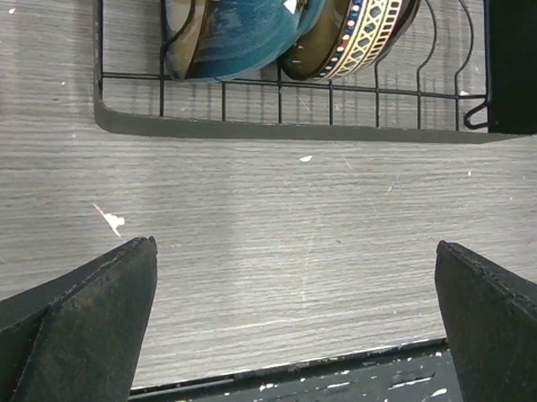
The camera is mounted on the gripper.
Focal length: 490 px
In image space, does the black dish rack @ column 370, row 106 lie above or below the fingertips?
In the photo, the black dish rack @ column 370, row 106 is above the fingertips.
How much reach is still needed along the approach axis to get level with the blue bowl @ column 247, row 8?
10.4 centimetres more.
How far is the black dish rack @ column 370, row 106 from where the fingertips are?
Something like 22.8 centimetres.
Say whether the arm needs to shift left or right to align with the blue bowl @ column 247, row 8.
It's left for the blue bowl @ column 247, row 8.
